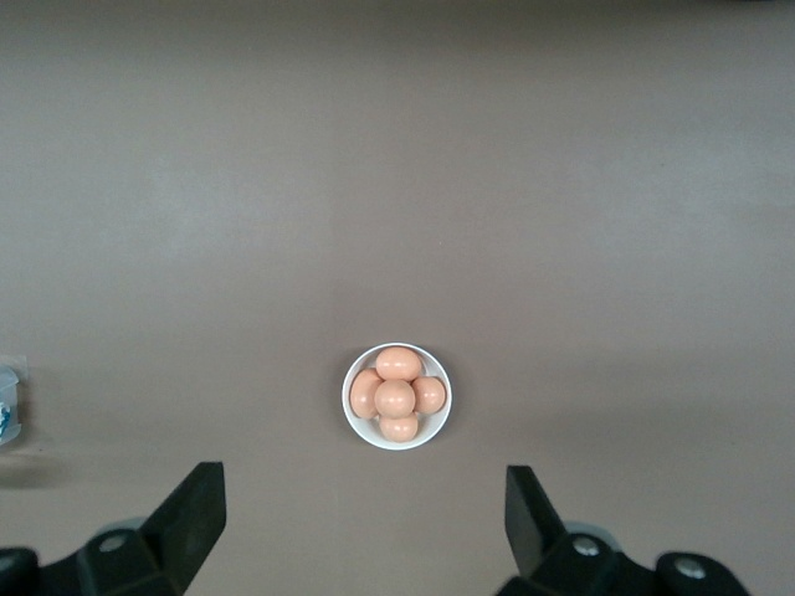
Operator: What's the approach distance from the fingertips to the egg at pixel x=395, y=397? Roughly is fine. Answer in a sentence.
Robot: In the pointing direction, the distance still to close between the jaws and the egg at pixel x=395, y=397 is 335 millimeters.
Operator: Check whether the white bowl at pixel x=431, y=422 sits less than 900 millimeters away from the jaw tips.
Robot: yes
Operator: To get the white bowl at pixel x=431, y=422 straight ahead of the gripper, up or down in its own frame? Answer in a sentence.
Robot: In the gripper frame, the vertical direction toward the white bowl at pixel x=431, y=422 is down.
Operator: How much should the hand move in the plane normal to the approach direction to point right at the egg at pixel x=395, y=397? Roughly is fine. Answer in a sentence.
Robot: The in-plane displacement from the gripper axis to the egg at pixel x=395, y=397 amounts to 9 millimeters to the right and 83 millimeters down.
